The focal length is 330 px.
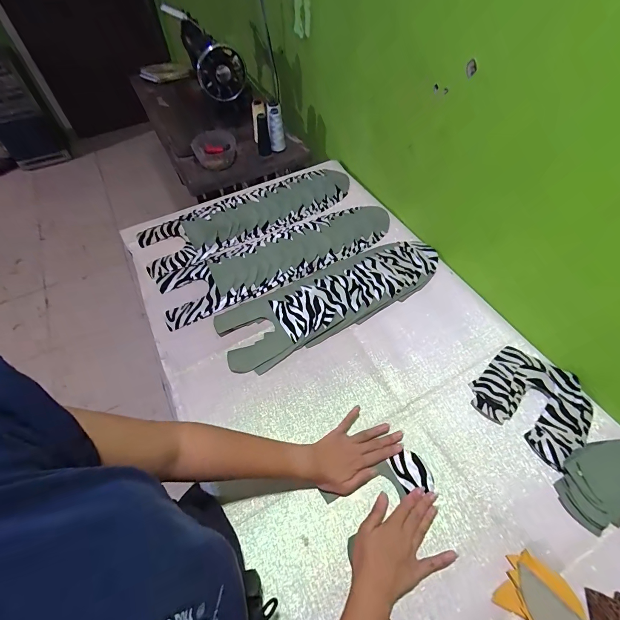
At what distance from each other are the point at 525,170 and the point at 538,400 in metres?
0.397

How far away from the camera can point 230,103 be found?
102.6 cm

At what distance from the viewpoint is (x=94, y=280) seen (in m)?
1.521

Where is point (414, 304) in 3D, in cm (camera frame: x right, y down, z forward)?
(21.3, -1.2, 66.3)

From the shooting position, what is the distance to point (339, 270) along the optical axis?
715 millimetres

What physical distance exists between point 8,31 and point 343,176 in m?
1.567

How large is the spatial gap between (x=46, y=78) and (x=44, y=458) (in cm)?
196.0

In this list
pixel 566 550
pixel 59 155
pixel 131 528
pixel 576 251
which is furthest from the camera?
pixel 59 155

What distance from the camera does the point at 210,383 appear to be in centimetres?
57.7

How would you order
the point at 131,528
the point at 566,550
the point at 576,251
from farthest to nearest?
the point at 576,251, the point at 566,550, the point at 131,528

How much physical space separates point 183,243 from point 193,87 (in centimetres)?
70.3

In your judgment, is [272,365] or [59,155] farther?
[59,155]

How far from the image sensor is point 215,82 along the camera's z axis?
0.949 meters

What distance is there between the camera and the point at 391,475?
19.26 inches

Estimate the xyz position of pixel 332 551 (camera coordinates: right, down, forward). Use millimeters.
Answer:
(31, 325, 441)

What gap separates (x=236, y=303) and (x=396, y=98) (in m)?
0.609

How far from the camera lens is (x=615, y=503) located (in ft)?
1.451

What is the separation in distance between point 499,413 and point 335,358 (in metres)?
0.278

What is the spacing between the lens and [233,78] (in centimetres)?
98.0

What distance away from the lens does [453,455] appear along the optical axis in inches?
19.77

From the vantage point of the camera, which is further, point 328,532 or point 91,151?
point 91,151

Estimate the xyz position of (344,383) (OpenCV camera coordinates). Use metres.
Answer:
(0.061, 0.129, 0.572)

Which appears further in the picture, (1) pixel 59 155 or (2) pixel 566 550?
(1) pixel 59 155
